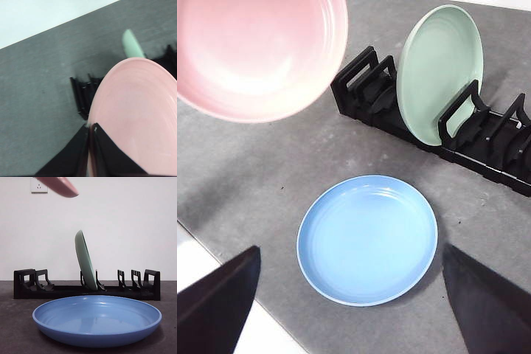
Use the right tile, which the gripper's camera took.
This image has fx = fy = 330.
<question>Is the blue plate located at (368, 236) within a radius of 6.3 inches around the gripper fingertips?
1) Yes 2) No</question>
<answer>2) No</answer>
